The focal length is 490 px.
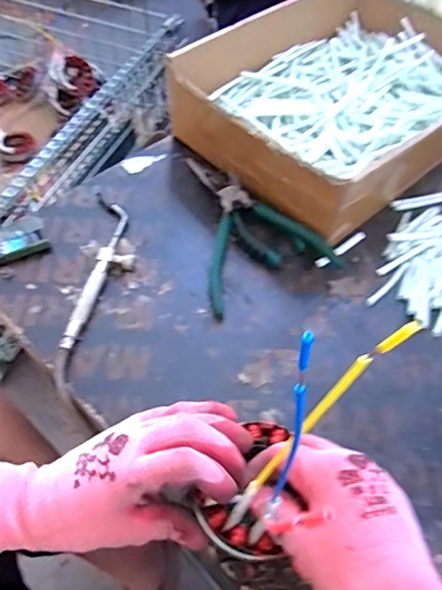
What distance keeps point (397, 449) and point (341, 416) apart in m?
0.048

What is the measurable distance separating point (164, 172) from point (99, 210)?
85 mm

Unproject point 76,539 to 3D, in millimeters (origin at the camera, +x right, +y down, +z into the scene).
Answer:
(-87, 148, 296)

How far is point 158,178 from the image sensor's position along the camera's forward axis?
525 mm

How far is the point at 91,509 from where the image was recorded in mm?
289

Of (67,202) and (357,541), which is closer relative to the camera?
(357,541)

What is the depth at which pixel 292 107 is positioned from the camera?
1.851 feet

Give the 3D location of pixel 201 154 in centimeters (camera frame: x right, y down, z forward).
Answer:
(-2.0, -15.2, 53.4)

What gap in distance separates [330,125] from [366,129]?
0.126 feet

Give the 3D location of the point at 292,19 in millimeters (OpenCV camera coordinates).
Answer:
(84, -323, 576)

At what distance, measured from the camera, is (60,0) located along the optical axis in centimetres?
120.2

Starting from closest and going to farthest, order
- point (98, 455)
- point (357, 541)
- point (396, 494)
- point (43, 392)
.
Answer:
point (357, 541) < point (396, 494) < point (98, 455) < point (43, 392)

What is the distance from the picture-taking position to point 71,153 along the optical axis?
905mm

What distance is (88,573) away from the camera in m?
0.795

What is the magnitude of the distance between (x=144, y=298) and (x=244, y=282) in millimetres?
92

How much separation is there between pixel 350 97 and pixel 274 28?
0.119 metres

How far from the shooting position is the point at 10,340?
0.897 m

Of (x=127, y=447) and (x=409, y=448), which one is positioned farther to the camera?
(x=409, y=448)

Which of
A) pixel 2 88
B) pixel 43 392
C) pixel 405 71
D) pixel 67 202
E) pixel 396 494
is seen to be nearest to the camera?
pixel 396 494

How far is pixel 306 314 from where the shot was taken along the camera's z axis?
1.429 ft

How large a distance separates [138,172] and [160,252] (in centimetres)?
11.4

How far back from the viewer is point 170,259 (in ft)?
1.514

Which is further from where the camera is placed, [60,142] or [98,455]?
[60,142]
